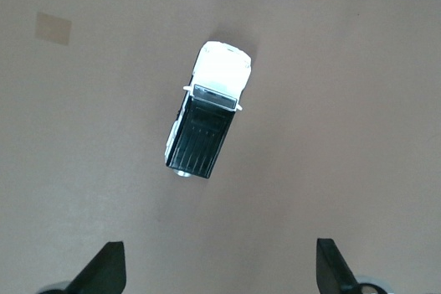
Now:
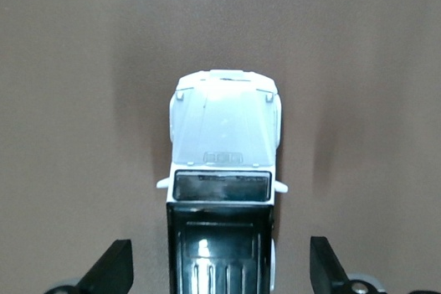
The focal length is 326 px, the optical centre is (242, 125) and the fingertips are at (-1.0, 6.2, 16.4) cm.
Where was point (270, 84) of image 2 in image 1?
[249, 59]
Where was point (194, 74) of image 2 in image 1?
[215, 42]
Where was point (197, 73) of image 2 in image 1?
[216, 42]
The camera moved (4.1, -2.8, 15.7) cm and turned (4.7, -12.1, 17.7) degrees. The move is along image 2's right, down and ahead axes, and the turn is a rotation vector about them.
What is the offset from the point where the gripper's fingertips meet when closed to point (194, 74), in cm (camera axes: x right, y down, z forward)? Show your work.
Same point in image 1: (215, 42)
Lens distortion: small
With the camera's turn undone = (215, 42) rotated by (-4.7, 12.1, -17.7) degrees = (263, 71)
Parallax in x = 263 − 194 = 69 px
Pixels from centre = 263 − 242 = 21 px
Depth = (focal length × move right − pixels from centre × move ahead) ÷ parallax = (326 × 4.1 − 21 × 15.7) ÷ 69 = (1336.6 − 329.7) ÷ 69 = 1006.9 ÷ 69 = 14.6 cm
Right of the camera = (x − centre x) × depth ÷ focal length = (194 − 242) × 14.6 ÷ 326 = -2.1 cm
Down from the camera = (y − centre y) × depth ÷ focal length = (74 − 125) × 14.6 ÷ 326 = -2.3 cm
From the fingertips = (right, down, depth) − fingertips = (-2.1, -2.3, 14.6) − (-1.0, 6.2, 16.4) = (-1.1, -8.5, -1.8) cm
Would the fingertips close on that exact spot? no
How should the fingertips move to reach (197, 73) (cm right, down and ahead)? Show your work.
Same point in image 1: (216, 42)
Lens distortion: small
With the camera's turn undone = (216, 42) rotated by (-4.7, 12.1, -17.7) degrees = (264, 71)
Parallax in x = 264 − 197 = 67 px
Pixels from centre = 264 − 242 = 22 px
Depth = (focal length × move right − pixels from centre × move ahead) ÷ parallax = (326 × 4.1 − 22 × 15.7) ÷ 67 = (1336.6 − 345.4) ÷ 67 = 991.2 ÷ 67 = 14.8 cm
Right of the camera = (x − centre x) × depth ÷ focal length = (197 − 242) × 14.8 ÷ 326 = -2.0 cm
Down from the camera = (y − centre y) × depth ÷ focal length = (73 − 125) × 14.8 ÷ 326 = -2.4 cm
From the fingertips = (right, down, depth) − fingertips = (-2.0, -2.4, 14.8) − (-1.0, 6.2, 16.4) = (-1.0, -8.6, -1.6) cm
Would the fingertips close on that exact spot? no
